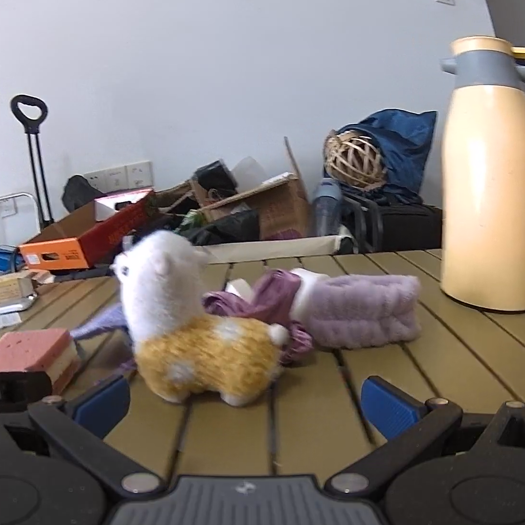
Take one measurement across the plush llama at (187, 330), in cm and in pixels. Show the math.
Actual size: about 14.1 cm
Edge pixels: (114, 261), (258, 397)
Size in the image = sqrt((258 - 114)^2 + (397 - 261)^2) = 198 px
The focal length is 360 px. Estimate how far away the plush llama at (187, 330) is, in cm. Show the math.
Depth = focal length * actual size / size in the image = 360 * 14.1 / 198 = 25.6 cm
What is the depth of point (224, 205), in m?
0.80
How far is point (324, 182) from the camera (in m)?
0.81
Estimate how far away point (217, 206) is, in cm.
73.1
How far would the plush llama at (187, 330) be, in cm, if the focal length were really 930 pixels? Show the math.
Depth = focal length * actual size / size in the image = 930 * 14.1 / 198 = 66.2 cm
